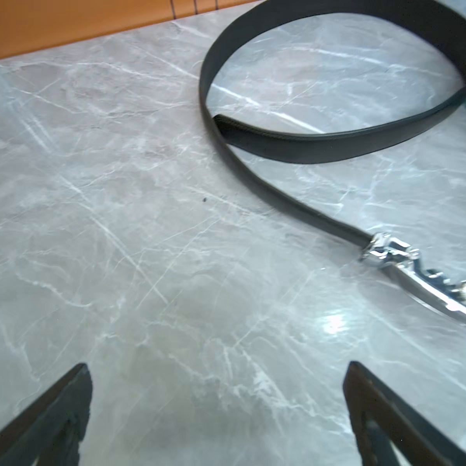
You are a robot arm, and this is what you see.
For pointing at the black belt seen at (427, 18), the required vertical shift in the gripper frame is up.
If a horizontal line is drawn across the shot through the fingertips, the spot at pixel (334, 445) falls below it.
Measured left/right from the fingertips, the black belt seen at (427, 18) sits 24.5 cm to the right.
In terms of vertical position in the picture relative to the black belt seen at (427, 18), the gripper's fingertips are further down.
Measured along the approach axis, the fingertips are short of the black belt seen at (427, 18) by 31.4 cm.
